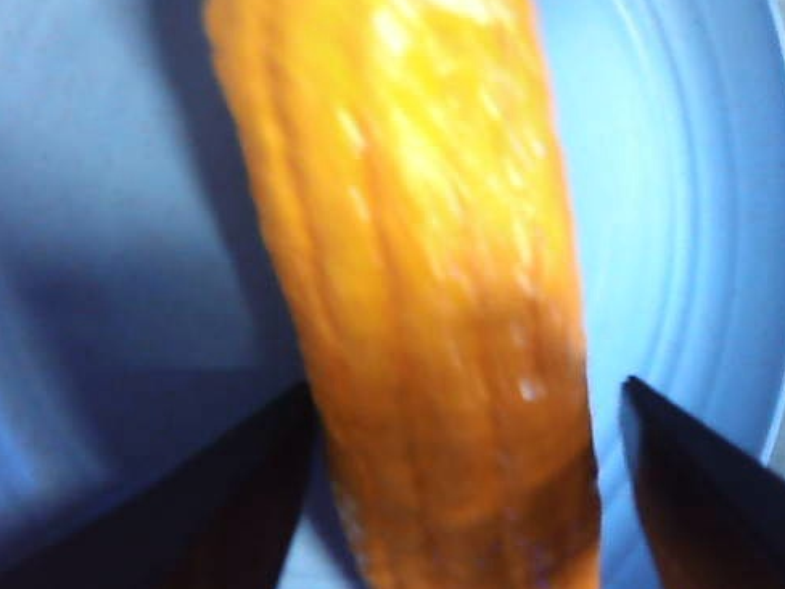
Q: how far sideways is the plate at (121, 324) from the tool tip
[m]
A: left: 0.061
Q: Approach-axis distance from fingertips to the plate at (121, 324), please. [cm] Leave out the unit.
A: 0.7
